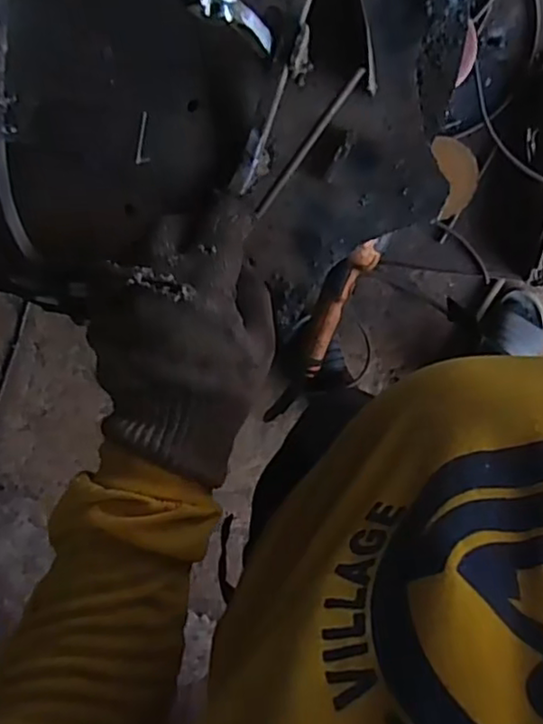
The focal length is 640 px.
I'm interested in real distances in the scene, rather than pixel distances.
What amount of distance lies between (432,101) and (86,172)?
0.23m

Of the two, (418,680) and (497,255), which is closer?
(418,680)

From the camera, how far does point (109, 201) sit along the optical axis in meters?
0.43

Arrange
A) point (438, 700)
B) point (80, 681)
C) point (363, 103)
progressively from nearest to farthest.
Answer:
point (438, 700)
point (80, 681)
point (363, 103)

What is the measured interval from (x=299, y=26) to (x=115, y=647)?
1.154 feet

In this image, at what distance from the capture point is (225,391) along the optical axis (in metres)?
0.33

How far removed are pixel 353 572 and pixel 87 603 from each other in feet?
0.50

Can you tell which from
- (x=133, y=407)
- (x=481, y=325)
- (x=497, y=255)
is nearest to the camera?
(x=133, y=407)

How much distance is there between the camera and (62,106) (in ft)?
1.38

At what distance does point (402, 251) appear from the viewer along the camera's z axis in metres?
0.71

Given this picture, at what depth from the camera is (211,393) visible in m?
0.33

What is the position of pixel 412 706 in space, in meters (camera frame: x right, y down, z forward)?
(0.038, 0.092, 0.174)

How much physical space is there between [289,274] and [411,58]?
155 mm

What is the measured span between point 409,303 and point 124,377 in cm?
96.1

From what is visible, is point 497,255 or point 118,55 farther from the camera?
point 497,255

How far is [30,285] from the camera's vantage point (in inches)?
16.59

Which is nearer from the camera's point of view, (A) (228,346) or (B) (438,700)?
(B) (438,700)

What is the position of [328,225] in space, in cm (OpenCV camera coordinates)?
(3.7, -8.7, 40.9)

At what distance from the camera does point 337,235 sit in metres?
0.41

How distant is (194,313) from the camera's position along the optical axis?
32.0 centimetres

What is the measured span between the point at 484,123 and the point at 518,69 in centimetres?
7.4

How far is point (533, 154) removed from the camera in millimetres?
663

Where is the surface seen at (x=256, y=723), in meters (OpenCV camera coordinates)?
(-0.004, 0.103, 0.187)
